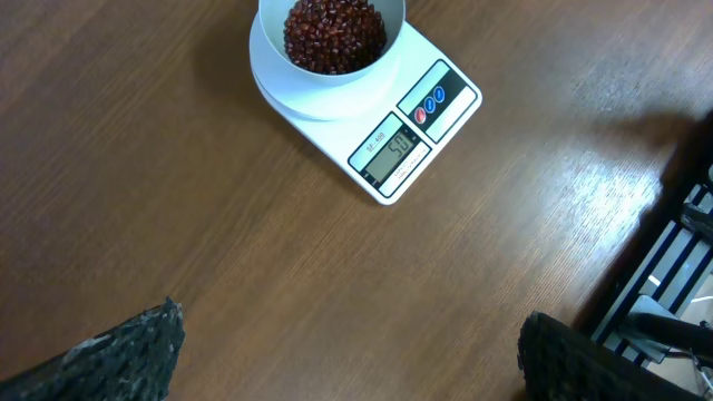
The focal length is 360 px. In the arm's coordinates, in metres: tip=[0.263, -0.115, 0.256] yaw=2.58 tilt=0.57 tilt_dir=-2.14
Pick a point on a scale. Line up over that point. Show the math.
Scale: pixel (380, 121)
Spot straight below the gripper: (354, 265)
Offset right in the picture: about 0.024 m
Offset up in the picture: about 0.139 m
Picture right, in the arm's axes = (cos(yaw), sin(yaw)) = (cos(2.58), sin(2.58)) = (-0.846, 0.533)
Picture up, in the arm's axes = (-sin(yaw), cos(yaw)) = (-0.533, -0.846)
Move = offset right * picture right + offset up * picture up = 0.024 * (-0.846, 0.533) + 0.139 * (-0.533, -0.846) = (-0.094, -0.105) m
Goal = tip + move = (0.263, -0.115) + (-0.094, -0.105) = (0.169, -0.220) m
Length of the move = sqrt((-0.094)^2 + (-0.105)^2) = 0.141 m
Lined up to begin with (within 0.02 m)? 0.141 >= 0.02, so no
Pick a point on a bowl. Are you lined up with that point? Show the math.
Bowl: pixel (275, 35)
Spot straight below the gripper: (354, 265)
Offset right in the picture: about -0.072 m
Offset up in the picture: about 0.204 m
Picture right, in the arm's axes = (cos(yaw), sin(yaw)) = (cos(2.58), sin(2.58)) = (-0.846, 0.533)
Picture up, in the arm's axes = (-sin(yaw), cos(yaw)) = (-0.533, -0.846)
Move = offset right * picture right + offset up * picture up = -0.072 * (-0.846, 0.533) + 0.204 * (-0.533, -0.846) = (-0.048, -0.211) m
Goal = tip + move = (0.263, -0.115) + (-0.048, -0.211) = (0.215, -0.326) m
Length of the move = sqrt((-0.048)^2 + (-0.211)^2) = 0.216 m
Lined up (within 0.02 m)? 0.216 >= 0.02, so no
